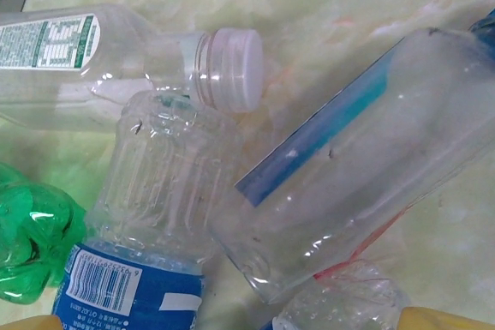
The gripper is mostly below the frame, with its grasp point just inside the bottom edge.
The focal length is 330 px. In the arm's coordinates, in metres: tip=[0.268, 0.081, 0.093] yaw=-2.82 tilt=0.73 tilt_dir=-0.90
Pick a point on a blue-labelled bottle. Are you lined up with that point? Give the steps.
Blue-labelled bottle: at (128, 300)
Where the gripper would land, going straight down: (277, 305)
Error right in the picture ≈ -0.046 m
Error up in the picture ≈ 0.007 m
Picture right, in the arm's axes = (cos(yaw), sin(yaw)) = (cos(-2.82), sin(-2.82)) = (-0.949, -0.316)
Picture up, in the arm's axes = (-sin(yaw), cos(yaw)) = (0.316, -0.949)
Move = error right · picture right + error up · picture up = -0.046 · (-0.949, -0.316) + 0.007 · (0.316, -0.949) = (0.046, 0.008) m
Target = tip + move = (0.268, 0.081) + (0.046, 0.008) = (0.314, 0.089) m
Length of the move = √(0.046² + 0.008²) = 0.047 m
Lined up (within 0.02 m)? 0.047 ≥ 0.02, so no
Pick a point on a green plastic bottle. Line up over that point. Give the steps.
Green plastic bottle: at (14, 227)
Where the gripper would land, going straight down: (277, 305)
Error right in the picture ≈ -0.112 m
Error up in the picture ≈ 0.040 m
Picture right, in the arm's axes = (cos(yaw), sin(yaw)) = (cos(-2.82), sin(-2.82)) = (-0.949, -0.316)
Picture up, in the arm's axes = (-sin(yaw), cos(yaw)) = (0.316, -0.949)
Move = error right · picture right + error up · picture up = -0.112 · (-0.949, -0.316) + 0.040 · (0.316, -0.949) = (0.119, -0.003) m
Target = tip + move = (0.268, 0.081) + (0.119, -0.003) = (0.387, 0.078) m
Length of the move = √(0.119² + (-0.003)²) = 0.119 m
Lined up before the move (within 0.02 m)? 0.119 ≥ 0.02, so no
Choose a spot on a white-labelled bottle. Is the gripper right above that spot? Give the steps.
White-labelled bottle: at (62, 69)
Where the gripper would land, going straight down: (277, 305)
Error right in the picture ≈ -0.090 m
Error up in the picture ≈ 0.117 m
Picture right, in the arm's axes = (cos(yaw), sin(yaw)) = (cos(-2.82), sin(-2.82)) = (-0.949, -0.316)
Picture up, in the arm's axes = (-sin(yaw), cos(yaw)) = (0.316, -0.949)
Move = error right · picture right + error up · picture up = -0.090 · (-0.949, -0.316) + 0.117 · (0.316, -0.949) = (0.122, -0.083) m
Target = tip + move = (0.268, 0.081) + (0.122, -0.083) = (0.390, -0.002) m
Length of the move = √(0.122² + (-0.083)²) = 0.148 m
Lined up (within 0.02 m)? 0.148 ≥ 0.02, so no
